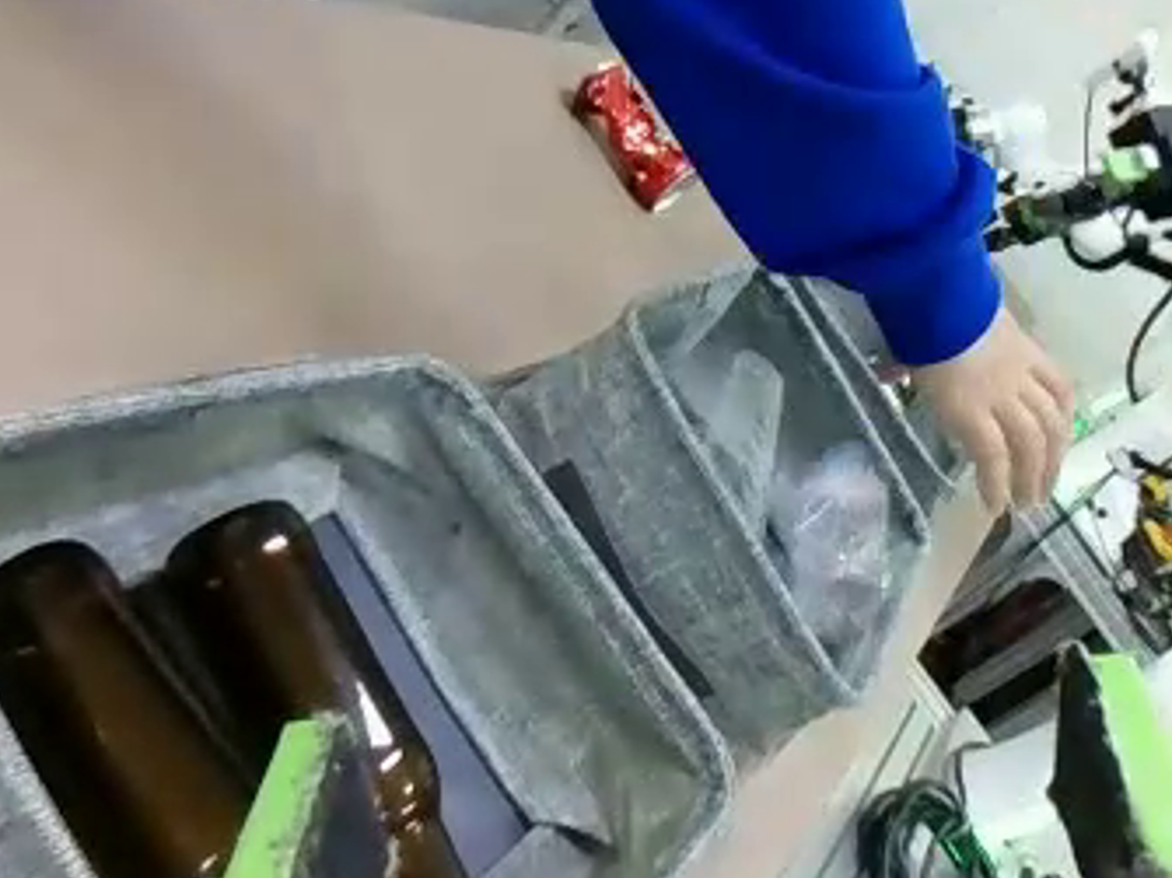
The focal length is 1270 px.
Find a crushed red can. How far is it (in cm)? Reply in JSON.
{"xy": [641, 169], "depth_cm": 100.6}
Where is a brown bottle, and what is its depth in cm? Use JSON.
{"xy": [292, 652], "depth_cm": 39.8}
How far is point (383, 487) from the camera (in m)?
0.525
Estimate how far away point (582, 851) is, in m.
0.499
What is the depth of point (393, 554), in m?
0.518
